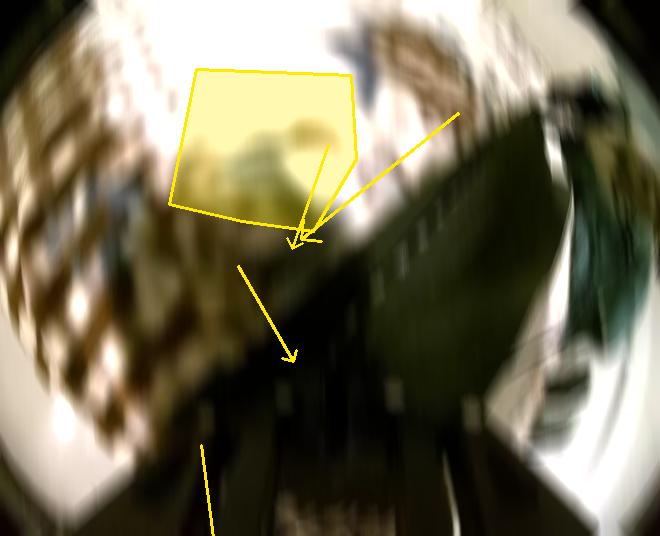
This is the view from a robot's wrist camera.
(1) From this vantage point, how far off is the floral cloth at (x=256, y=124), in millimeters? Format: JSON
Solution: {"result_mm": 85}
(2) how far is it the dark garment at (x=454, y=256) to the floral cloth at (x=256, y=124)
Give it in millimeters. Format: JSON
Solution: {"result_mm": 130}
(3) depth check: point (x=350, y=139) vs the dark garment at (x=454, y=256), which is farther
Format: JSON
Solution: {"result": "dark garment at (x=454, y=256)"}
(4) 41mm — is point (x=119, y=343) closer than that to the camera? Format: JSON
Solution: {"result": false}
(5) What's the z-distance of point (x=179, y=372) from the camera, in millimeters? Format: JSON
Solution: {"result_mm": 82}
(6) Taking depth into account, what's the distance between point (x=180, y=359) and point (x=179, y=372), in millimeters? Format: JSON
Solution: {"result_mm": 6}
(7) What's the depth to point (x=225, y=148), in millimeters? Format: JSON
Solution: {"result_mm": 81}
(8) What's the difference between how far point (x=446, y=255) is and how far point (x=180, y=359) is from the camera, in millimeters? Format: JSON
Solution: {"result_mm": 59}
